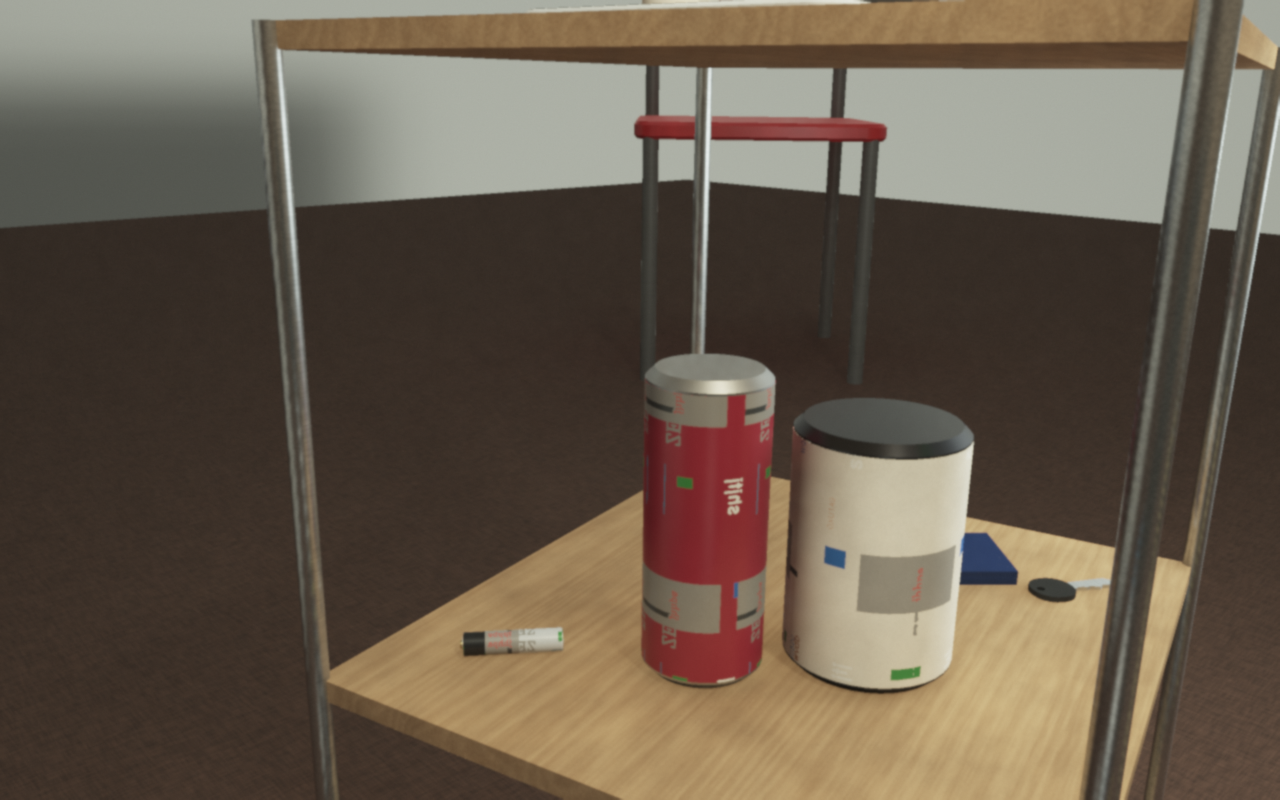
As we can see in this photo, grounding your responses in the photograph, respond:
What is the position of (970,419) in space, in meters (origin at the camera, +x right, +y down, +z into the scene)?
(0.541, 0.032, 1.778)

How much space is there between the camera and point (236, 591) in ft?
3.77

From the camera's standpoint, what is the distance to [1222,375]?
0.55 m

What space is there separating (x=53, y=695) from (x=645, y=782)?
0.77 metres

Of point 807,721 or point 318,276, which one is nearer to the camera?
point 807,721

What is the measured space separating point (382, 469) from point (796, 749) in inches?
46.32

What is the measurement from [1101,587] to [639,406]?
130.0cm

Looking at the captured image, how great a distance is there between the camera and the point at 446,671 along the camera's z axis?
46.8cm

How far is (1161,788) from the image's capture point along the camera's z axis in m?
0.62

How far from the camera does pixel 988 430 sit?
1.72 m

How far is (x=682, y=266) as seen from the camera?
325.6cm

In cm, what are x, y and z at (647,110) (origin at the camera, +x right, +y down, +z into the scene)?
(1.5, -59.2, 222.3)

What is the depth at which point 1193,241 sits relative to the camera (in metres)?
0.25

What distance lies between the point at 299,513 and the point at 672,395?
15.7cm

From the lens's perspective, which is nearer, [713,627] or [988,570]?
[713,627]

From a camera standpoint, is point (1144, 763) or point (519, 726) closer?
point (519, 726)

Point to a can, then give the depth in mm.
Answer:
(875, 542), 433 mm

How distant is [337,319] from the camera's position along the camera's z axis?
2470 mm

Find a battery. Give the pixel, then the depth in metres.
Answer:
(512, 641), 0.478 metres
